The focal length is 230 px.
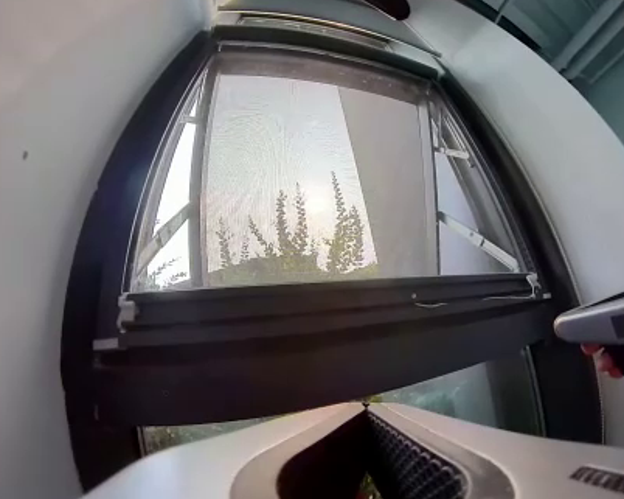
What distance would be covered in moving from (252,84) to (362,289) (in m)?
0.688

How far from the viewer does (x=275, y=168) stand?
63.8 centimetres

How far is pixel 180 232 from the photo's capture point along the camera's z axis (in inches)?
20.74

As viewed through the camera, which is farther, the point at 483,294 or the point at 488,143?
the point at 488,143

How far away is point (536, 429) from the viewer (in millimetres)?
274

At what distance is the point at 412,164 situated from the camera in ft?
2.354

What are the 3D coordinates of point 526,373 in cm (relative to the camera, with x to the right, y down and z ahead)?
(46.5, 26.7, 33.3)

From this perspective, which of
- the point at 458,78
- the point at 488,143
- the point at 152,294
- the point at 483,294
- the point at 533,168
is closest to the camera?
the point at 152,294

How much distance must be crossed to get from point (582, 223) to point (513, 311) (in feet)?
0.846

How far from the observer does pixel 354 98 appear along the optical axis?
695 mm

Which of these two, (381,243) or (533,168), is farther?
(381,243)

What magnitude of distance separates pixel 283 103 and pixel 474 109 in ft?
1.784

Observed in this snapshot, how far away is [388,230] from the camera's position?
2.243 ft

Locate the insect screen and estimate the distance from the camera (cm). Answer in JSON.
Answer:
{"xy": [318, 170], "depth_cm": 65.9}

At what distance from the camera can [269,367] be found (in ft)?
0.734

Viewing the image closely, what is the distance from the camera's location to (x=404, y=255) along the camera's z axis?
2.254ft

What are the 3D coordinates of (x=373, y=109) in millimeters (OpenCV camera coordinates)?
(176, -458, 706)

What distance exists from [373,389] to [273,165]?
1.912ft
